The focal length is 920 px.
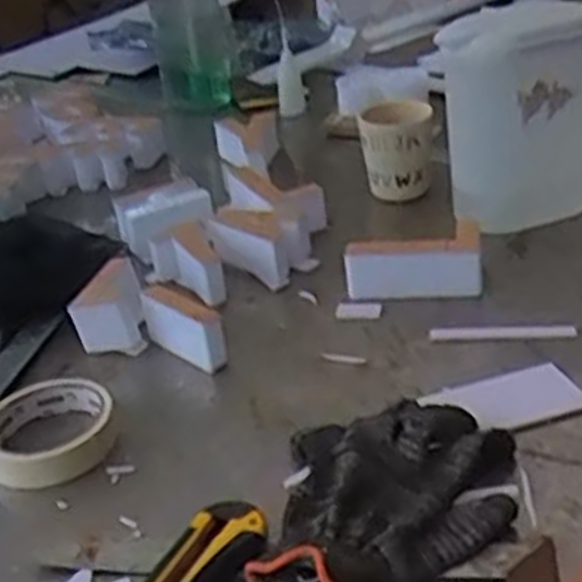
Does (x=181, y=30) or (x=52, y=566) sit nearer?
(x=52, y=566)

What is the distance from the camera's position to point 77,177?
1.04m

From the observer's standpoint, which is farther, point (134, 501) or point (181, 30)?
point (181, 30)

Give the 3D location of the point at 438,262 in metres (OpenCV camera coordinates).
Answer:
(0.121, -0.024, 0.756)

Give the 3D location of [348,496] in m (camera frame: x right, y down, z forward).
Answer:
(0.033, 0.120, 0.541)

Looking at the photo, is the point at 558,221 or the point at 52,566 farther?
the point at 558,221

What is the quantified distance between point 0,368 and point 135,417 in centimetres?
14.2

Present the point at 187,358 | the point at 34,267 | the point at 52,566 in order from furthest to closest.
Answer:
the point at 34,267 → the point at 187,358 → the point at 52,566

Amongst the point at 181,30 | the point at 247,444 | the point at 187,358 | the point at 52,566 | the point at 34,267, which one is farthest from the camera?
the point at 181,30

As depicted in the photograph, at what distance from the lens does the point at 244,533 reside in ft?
1.74

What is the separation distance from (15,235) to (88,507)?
0.37 metres

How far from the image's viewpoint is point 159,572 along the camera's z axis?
1.697ft

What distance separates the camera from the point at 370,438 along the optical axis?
57.8 centimetres

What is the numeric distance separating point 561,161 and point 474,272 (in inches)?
6.17

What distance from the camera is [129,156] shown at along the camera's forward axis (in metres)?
1.08

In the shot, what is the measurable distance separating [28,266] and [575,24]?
0.53 m

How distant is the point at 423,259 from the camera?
0.76m

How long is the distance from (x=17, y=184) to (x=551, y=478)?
0.68m

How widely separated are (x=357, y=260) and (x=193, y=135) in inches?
20.78

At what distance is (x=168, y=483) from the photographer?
0.61 metres

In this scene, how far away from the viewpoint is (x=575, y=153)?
827 millimetres

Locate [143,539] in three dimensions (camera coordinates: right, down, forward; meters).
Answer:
(-0.089, 0.149, 0.561)

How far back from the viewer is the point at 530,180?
2.655ft
